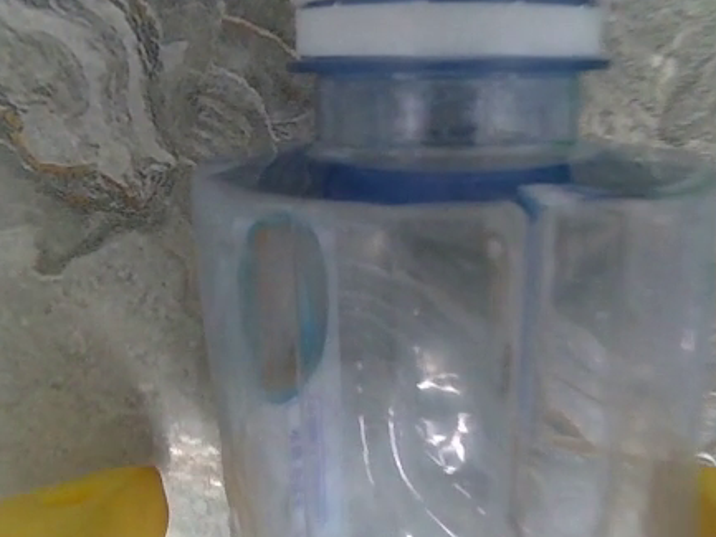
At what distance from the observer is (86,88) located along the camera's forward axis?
0.280ft

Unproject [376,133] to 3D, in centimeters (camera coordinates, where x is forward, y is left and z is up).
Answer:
(7.2, -0.2, 1.5)

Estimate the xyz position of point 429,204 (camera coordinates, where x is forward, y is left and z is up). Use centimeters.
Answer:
(6.8, -0.8, 0.7)

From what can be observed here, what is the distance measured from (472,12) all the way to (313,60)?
0.019 meters

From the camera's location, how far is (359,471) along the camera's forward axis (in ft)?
0.244

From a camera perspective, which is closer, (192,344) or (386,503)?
(386,503)

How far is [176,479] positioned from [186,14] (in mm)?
70

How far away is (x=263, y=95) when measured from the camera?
91 mm

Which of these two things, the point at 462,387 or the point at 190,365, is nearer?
the point at 462,387

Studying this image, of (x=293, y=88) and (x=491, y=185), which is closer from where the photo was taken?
(x=491, y=185)

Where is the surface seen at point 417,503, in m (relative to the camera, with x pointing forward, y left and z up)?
(0.074, -0.007, -0.027)

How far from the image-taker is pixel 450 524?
2.91 inches

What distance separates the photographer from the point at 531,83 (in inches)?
2.68

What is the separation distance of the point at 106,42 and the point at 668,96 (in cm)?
8.8

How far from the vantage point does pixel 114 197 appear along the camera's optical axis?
90 millimetres

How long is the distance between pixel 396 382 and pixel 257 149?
41 mm

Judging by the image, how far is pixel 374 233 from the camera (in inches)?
2.71

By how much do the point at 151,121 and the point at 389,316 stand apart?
4.4cm

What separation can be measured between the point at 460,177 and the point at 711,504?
0.048 m

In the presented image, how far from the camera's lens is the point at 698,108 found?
108mm

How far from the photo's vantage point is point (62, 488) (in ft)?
0.276
